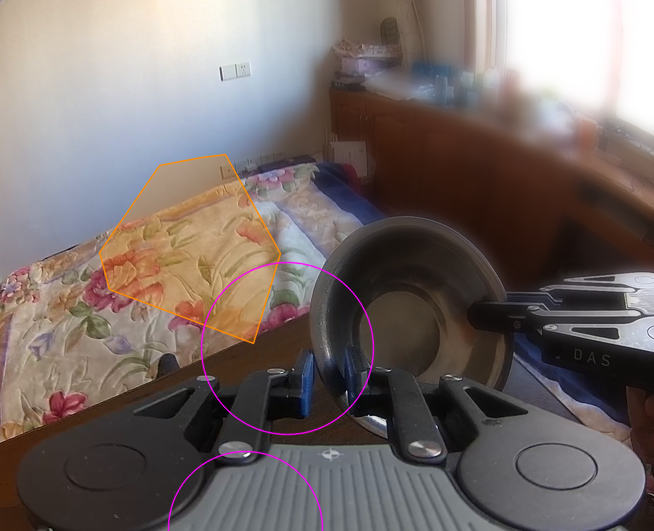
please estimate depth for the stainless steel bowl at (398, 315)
Estimated at 20 cm.
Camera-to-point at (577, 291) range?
Estimated at 16 cm.
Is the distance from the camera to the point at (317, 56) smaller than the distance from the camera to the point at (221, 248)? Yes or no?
No.
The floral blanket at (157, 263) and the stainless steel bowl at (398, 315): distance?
Around 81 cm.
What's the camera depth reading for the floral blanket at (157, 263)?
82 cm, roughly.
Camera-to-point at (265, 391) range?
The camera is 9 cm from the point at (265, 391).
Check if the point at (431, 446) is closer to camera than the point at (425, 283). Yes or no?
Yes.
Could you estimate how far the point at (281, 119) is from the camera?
Looks like 179 cm.
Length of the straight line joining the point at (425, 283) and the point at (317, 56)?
Close to 194 cm.
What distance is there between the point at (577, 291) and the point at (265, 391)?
Around 20 cm.
